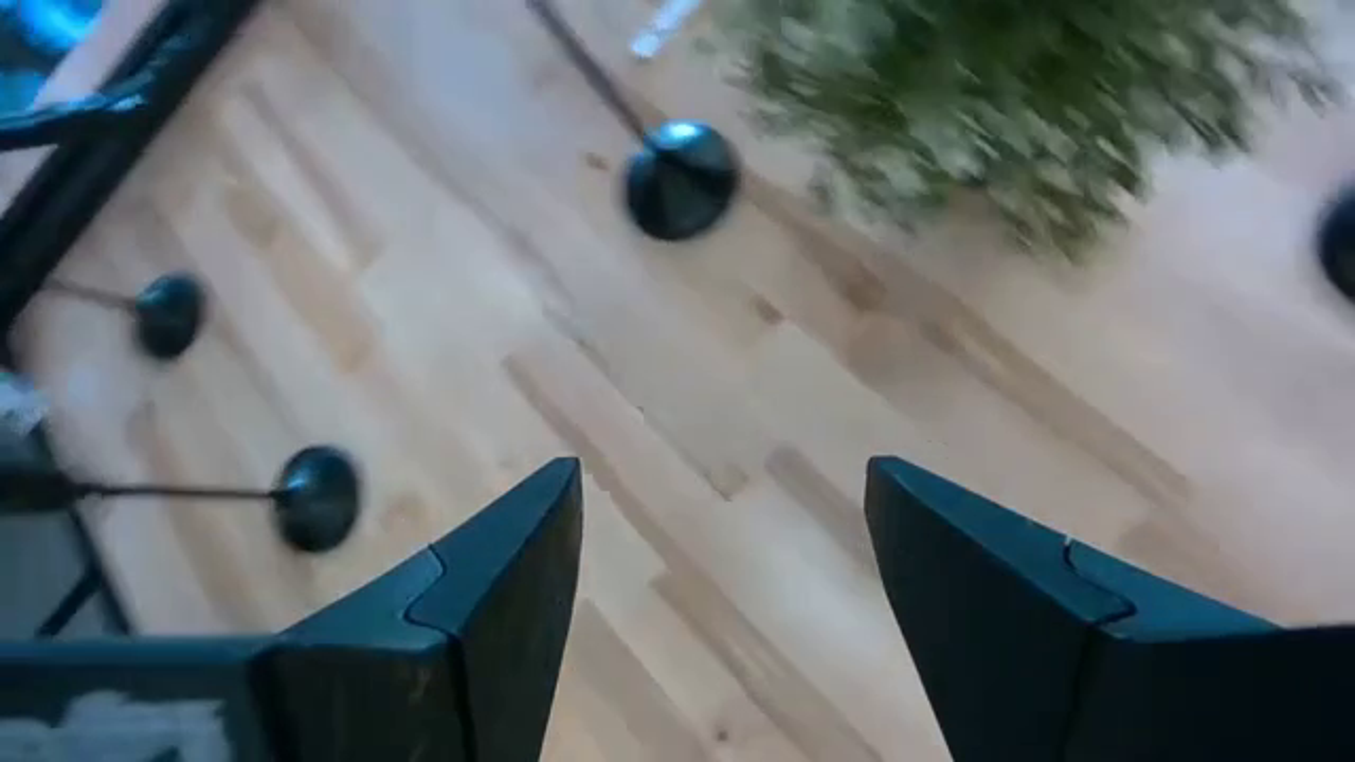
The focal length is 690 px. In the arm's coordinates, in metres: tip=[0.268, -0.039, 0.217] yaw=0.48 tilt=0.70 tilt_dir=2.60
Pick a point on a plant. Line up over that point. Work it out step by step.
Plant: at (1019, 98)
Going straight down, the gripper lands at: (903, 522)
Error right in the image ≈ 0.054 m
Error up in the image ≈ 0.110 m
Image right, in the arm's axes = (cos(yaw), sin(yaw)) = (cos(0.48), sin(0.48)) = (0.887, 0.462)
Image up, in the arm's axes = (-sin(yaw), cos(yaw)) = (-0.462, 0.887)
Move = error right · image right + error up · image up = 0.054 · (0.887, 0.462) + 0.110 · (-0.462, 0.887) = (-0.003, 0.123) m
Target = tip + move = (0.268, -0.039) + (-0.003, 0.123) = (0.265, 0.084) m
Distance to move = √((-0.003)² + 0.123²) = 0.123 m
Already lined up (within 0.02 m)? 0.123 ≥ 0.02, so no
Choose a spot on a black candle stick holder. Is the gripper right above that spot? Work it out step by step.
Black candle stick holder: at (684, 166)
Going straight down, the gripper lands at: (903, 522)
Error right in the image ≈ -0.098 m
Error up in the image ≈ 0.190 m
Image right, in the arm's axes = (cos(yaw), sin(yaw)) = (cos(0.48), sin(0.48)) = (0.887, 0.462)
Image up, in the arm's axes = (-sin(yaw), cos(yaw)) = (-0.462, 0.887)
Move = error right · image right + error up · image up = -0.098 · (0.887, 0.462) + 0.190 · (-0.462, 0.887) = (-0.175, 0.123) m
Target = tip + move = (0.268, -0.039) + (-0.175, 0.123) = (0.093, 0.084) m
Distance to move = √((-0.175)² + 0.123²) = 0.214 m
Lined up (within 0.02 m)? 0.214 ≥ 0.02, so no
